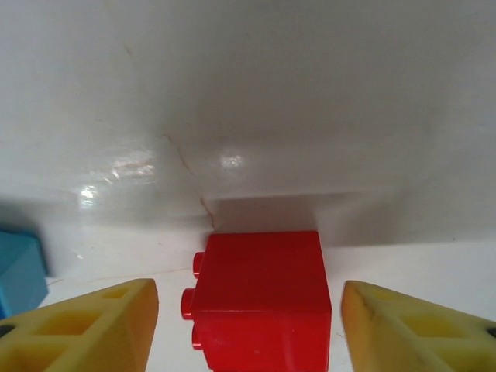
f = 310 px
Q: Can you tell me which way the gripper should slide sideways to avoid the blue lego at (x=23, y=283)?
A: Right.
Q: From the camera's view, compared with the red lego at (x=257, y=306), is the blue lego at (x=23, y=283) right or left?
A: Left.
